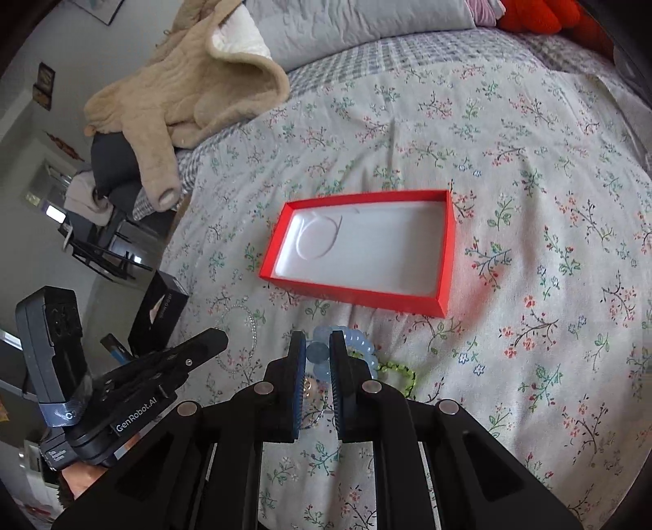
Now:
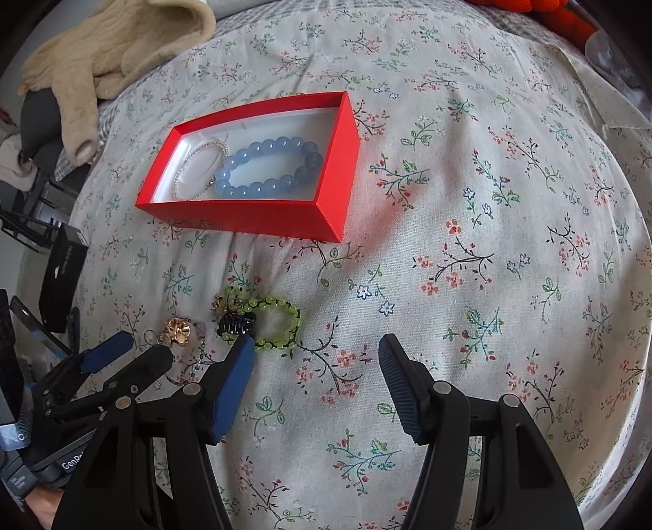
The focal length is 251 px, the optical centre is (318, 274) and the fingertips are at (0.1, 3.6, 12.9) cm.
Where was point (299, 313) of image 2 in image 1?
[414, 375]
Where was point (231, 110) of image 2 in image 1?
[344, 196]
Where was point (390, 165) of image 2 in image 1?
[481, 247]
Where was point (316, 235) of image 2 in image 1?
[426, 312]
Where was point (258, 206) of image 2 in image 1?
[387, 296]
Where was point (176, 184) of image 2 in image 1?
[295, 258]
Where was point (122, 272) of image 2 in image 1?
[235, 328]
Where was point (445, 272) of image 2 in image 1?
[522, 339]
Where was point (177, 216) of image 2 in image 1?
[301, 290]
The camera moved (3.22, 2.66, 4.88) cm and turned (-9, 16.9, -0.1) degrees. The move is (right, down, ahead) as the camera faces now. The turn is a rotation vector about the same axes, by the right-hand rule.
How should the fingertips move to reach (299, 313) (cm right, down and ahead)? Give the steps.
Same point in image 1: (414, 375)
Lens distortion: too large to triangulate
Depth by eye ≈ 16.3 cm
Right of the camera = (x − centre x) × depth / focal length = (299 − 318) × 16.3 / 251 = -1.2 cm
Down from the camera = (y − centre y) × depth / focal length = (313 − 274) × 16.3 / 251 = 2.5 cm
From the fingertips = (right, down, depth) − fingertips = (-1.2, 2.5, 16.3) − (0.1, 3.6, 12.9) = (-1.3, -1.1, 3.4) cm
Would the fingertips close on that exact spot? no
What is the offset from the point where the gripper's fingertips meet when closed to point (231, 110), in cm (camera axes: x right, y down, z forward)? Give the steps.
Same point in image 1: (344, 196)
Lens distortion: too large to triangulate
Depth by eye ≈ 16.8 cm
Right of the camera ≈ -7.3 cm
Down from the camera ≈ -13.8 cm
From the fingertips = (right, down, depth) − fingertips = (-7.3, -13.8, 16.8) − (0.1, 3.6, 12.9) = (-7.4, -17.4, 3.9) cm
Would the fingertips close on that exact spot? no
